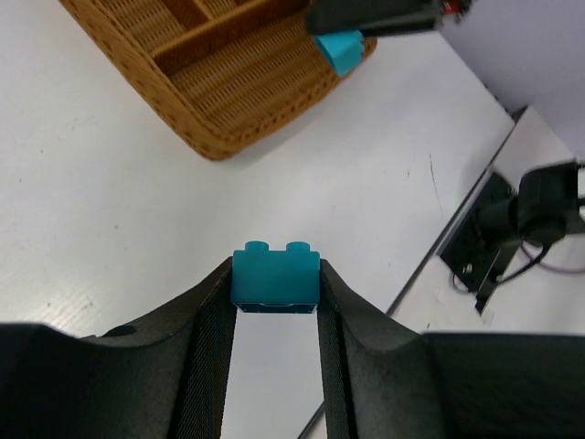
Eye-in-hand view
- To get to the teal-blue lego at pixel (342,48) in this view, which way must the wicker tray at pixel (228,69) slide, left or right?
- Right.
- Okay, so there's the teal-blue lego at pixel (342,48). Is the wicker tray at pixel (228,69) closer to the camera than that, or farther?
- Farther.
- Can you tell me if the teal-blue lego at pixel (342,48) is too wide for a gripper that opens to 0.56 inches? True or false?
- True.
